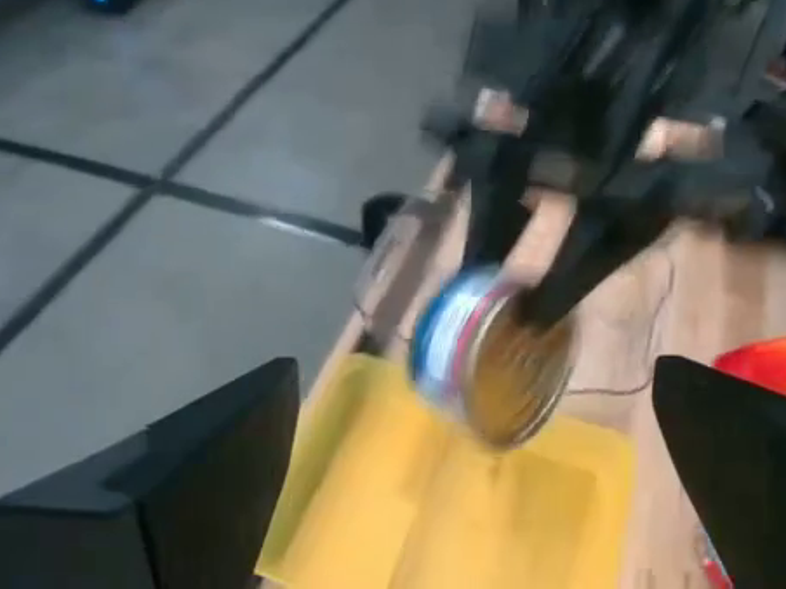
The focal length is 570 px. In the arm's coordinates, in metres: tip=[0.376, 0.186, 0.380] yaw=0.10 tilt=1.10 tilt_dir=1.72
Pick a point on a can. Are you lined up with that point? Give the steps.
Can: pixel (489, 362)
Spot straight below the gripper: below the picture
Offset right in the picture: about 0.004 m
Offset up in the picture: about 0.091 m
Picture right, in the arm's axes = (cos(yaw), sin(yaw)) = (cos(0.10), sin(0.10)) = (0.995, 0.100)
Picture up, in the arm's axes = (-sin(yaw), cos(yaw)) = (-0.100, 0.995)
Move = offset right * picture right + offset up * picture up = 0.004 * (0.995, 0.100) + 0.091 * (-0.100, 0.995) = (-0.005, 0.091) m
Goal = tip + move = (0.376, 0.186) + (-0.005, 0.091) = (0.371, 0.277) m
Distance to move = sqrt((-0.005)^2 + 0.091^2) = 0.091 m
Lined up (within 0.02 m)? 0.091 >= 0.02, so no
